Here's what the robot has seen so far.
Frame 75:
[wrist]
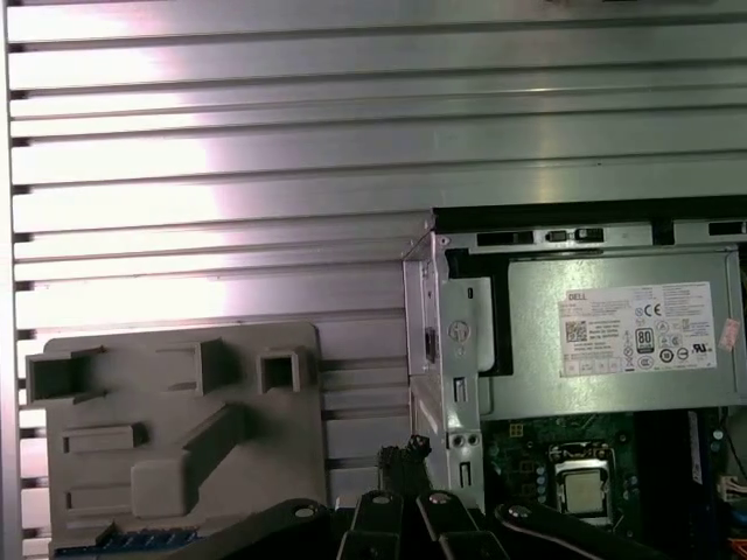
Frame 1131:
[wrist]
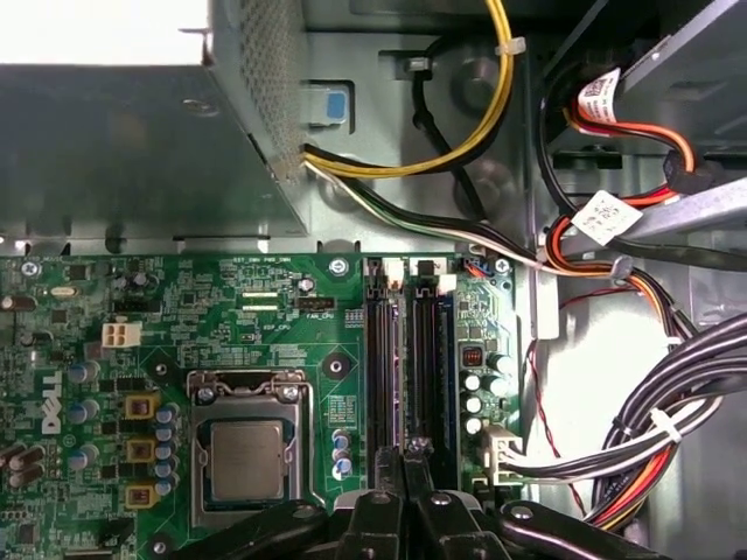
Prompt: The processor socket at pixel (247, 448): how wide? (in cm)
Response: About 3.1 cm

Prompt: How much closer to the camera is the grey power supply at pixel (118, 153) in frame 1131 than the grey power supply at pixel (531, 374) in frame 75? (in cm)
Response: 12.5 cm

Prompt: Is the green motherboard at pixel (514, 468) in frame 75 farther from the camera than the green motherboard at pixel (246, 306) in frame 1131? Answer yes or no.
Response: Yes

